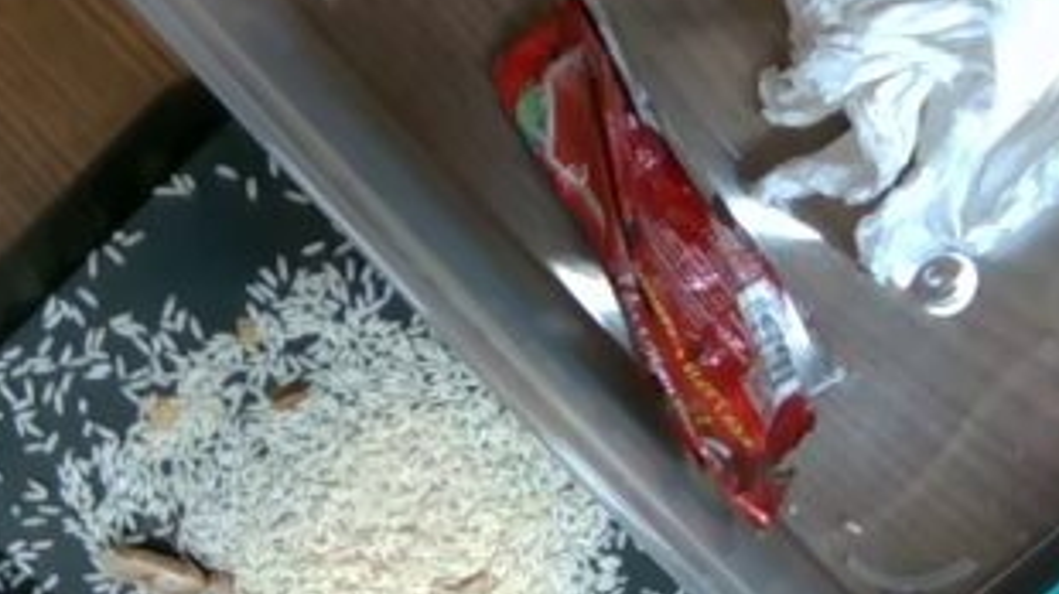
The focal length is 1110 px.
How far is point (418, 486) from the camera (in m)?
0.316
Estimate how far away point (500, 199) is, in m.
0.304
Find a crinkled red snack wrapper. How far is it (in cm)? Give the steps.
Location: (732, 356)
Endpoints: (533, 30), (788, 455)
Apparent size = √((788 − 533)² + (455 − 30)²) = 496 px
True size ≈ 13.3 cm
Depth = focal length × true size ÷ apparent size = 1110 × 13.3 ÷ 496 = 29.8 cm
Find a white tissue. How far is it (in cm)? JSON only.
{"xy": [992, 66], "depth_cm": 24.6}
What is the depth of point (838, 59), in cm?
24.1
